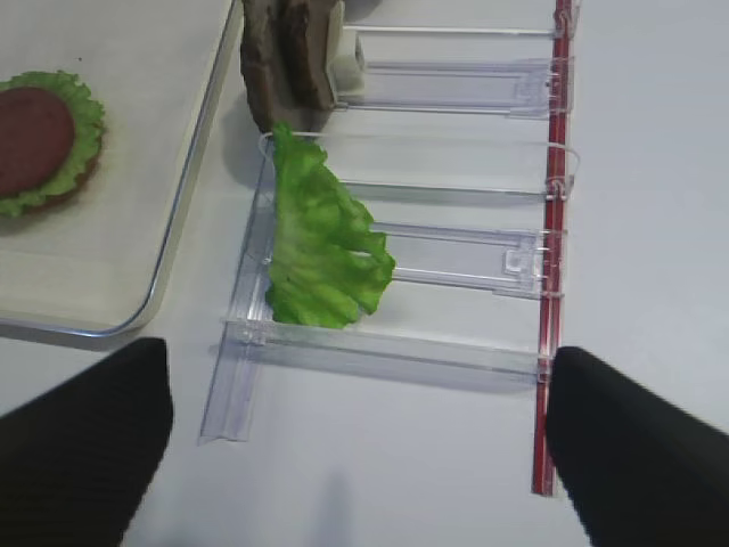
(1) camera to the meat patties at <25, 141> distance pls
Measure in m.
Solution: 0.362 m
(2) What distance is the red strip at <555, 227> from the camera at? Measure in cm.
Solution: 32.1 cm
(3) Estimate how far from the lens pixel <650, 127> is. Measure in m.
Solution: 0.334 m
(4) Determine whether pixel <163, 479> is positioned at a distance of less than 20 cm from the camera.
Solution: nope
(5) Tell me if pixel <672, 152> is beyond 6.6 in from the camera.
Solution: yep
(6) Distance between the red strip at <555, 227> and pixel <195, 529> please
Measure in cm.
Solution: 25.7 cm
